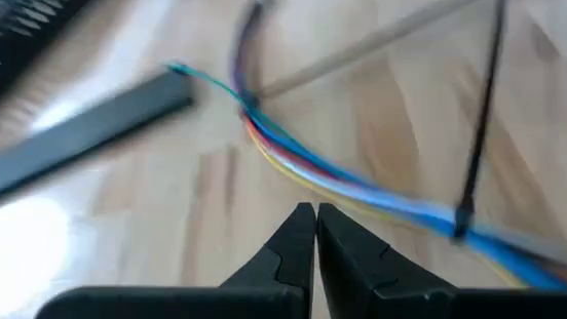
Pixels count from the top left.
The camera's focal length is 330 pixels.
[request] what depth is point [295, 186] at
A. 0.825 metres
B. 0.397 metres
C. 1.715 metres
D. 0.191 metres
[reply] D
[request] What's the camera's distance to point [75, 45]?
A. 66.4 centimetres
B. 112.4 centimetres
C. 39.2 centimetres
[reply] C
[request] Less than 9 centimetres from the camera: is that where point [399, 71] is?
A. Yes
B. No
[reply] B
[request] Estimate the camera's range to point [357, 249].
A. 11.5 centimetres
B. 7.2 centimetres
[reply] B
